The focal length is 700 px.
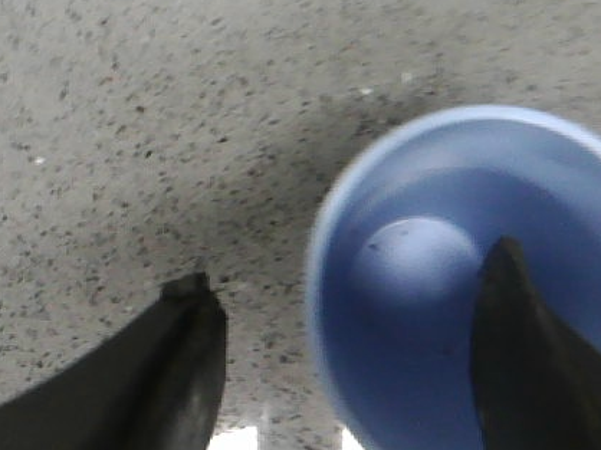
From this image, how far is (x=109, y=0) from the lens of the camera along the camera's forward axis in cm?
25.4

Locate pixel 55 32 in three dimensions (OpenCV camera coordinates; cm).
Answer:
(-8.6, -6.8, 25.3)

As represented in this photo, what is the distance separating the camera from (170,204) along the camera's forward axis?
247 millimetres

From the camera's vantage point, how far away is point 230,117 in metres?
0.249

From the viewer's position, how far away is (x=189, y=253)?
0.805 ft

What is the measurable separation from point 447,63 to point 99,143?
0.126 meters

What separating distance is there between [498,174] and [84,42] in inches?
6.18

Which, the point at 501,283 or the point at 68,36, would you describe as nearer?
the point at 501,283

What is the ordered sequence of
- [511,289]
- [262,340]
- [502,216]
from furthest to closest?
[262,340]
[502,216]
[511,289]

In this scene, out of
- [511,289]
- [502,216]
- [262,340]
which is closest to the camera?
[511,289]

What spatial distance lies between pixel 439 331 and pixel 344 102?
86mm

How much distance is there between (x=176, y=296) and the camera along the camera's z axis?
0.357 ft

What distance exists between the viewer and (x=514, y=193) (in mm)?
177

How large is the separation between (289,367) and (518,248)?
140 mm

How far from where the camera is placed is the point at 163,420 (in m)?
0.089

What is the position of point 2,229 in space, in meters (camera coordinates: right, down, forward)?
(-0.099, 0.001, 0.247)

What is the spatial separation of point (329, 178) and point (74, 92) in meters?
0.094

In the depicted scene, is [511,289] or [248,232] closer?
[511,289]

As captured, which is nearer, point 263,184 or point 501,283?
point 501,283

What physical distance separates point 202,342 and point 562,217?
0.099 meters

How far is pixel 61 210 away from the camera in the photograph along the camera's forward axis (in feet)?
0.812

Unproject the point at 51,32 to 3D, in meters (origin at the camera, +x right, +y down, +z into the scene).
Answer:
(-0.087, -0.068, 0.253)

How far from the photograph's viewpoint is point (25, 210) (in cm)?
24.8
